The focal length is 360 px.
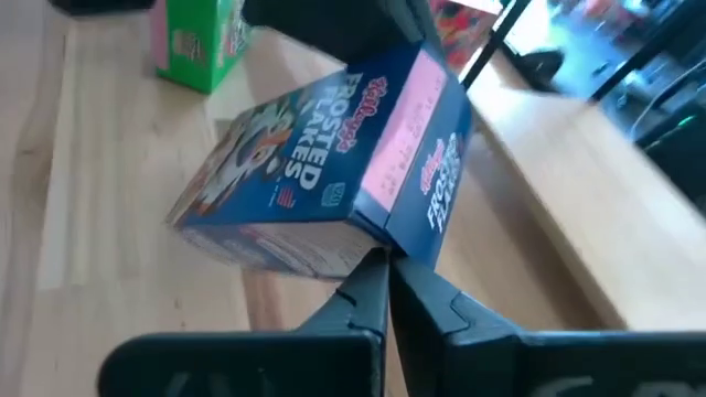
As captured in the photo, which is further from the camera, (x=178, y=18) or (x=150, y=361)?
(x=178, y=18)

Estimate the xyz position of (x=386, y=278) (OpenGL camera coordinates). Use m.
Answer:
(0.006, -0.018, -0.082)

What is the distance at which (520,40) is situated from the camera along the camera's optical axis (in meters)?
0.521

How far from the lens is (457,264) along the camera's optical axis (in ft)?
0.840

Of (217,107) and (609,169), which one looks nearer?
(217,107)

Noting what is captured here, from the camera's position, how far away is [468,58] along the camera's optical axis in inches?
17.23

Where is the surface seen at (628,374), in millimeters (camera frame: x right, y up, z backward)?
(27, -17, -35)

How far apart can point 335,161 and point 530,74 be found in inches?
18.37

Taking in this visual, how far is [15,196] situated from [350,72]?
18.5cm

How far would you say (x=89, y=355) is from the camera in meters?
0.153

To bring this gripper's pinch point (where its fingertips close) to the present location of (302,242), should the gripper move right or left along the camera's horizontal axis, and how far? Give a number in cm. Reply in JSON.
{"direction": "left", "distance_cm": 2.9}

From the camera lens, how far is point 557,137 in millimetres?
327

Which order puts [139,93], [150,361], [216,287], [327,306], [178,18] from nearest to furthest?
[150,361] → [327,306] → [216,287] → [178,18] → [139,93]

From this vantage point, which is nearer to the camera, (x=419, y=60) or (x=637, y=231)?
(x=419, y=60)

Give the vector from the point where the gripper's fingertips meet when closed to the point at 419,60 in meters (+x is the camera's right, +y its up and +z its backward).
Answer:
(0.010, 0.066, -0.011)

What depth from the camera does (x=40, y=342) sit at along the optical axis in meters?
0.150

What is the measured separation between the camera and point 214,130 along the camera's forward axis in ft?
0.827

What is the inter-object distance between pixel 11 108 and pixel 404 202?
0.249 metres

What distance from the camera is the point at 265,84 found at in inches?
11.89

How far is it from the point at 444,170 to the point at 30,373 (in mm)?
183

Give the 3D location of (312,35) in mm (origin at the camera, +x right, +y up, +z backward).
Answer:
(-18, 61, -133)

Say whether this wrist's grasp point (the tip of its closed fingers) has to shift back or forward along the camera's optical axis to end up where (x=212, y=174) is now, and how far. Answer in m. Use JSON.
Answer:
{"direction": "forward", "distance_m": 0.058}

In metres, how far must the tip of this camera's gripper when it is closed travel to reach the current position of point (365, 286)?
0.035

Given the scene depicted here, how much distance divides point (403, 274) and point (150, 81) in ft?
0.860

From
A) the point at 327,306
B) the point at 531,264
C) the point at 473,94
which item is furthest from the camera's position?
the point at 473,94

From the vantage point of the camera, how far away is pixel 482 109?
30.7 cm

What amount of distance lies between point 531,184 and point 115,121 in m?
0.292
